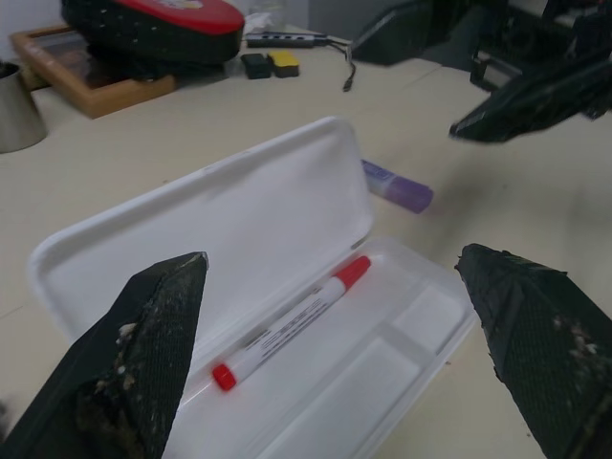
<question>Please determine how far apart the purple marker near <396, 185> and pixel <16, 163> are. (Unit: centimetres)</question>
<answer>37.3</answer>
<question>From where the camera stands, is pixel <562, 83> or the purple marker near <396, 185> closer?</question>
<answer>pixel <562, 83></answer>
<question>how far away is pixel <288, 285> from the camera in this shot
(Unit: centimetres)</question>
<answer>23.6</answer>
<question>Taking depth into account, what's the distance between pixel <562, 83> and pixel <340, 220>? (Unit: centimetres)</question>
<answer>15.0</answer>
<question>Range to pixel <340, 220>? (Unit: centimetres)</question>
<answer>26.0</answer>
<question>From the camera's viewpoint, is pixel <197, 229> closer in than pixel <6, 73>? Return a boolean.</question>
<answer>True</answer>
